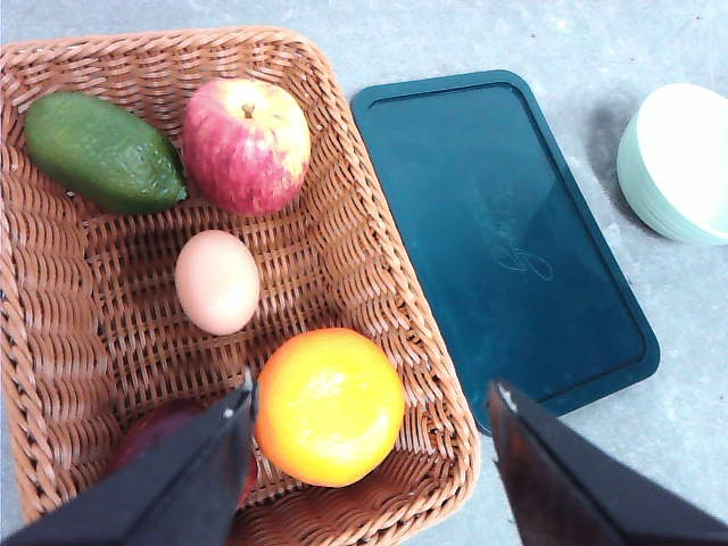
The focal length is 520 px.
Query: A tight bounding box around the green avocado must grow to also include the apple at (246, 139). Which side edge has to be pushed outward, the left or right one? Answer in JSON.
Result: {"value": "right"}
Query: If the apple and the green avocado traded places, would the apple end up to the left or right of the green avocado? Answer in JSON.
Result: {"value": "left"}
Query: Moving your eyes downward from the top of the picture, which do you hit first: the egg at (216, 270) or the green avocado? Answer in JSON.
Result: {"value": "the green avocado"}
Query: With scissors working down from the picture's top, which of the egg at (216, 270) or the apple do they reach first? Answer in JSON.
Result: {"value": "the apple"}
